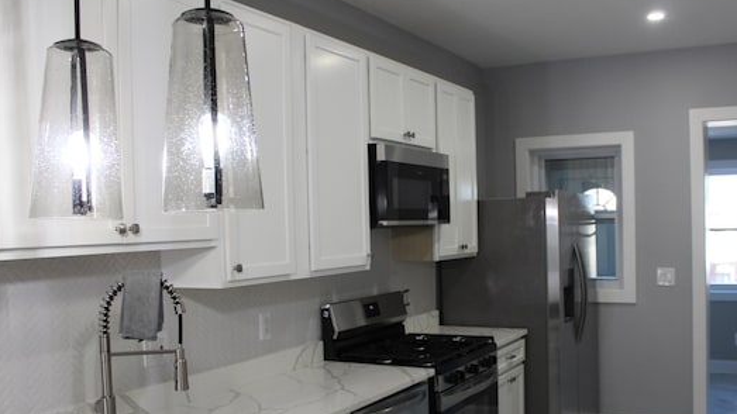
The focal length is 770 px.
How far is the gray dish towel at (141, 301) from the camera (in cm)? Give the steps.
Opposite edges: (142, 271), (141, 341)
Physical size ~ 20.2 cm
Size in pixels = sqrt((142 - 141)**2 + (341 - 271)**2) = 70 px
Distance = focal length * physical size / size in pixels = 770 * 20.2 / 70 = 222.2 cm
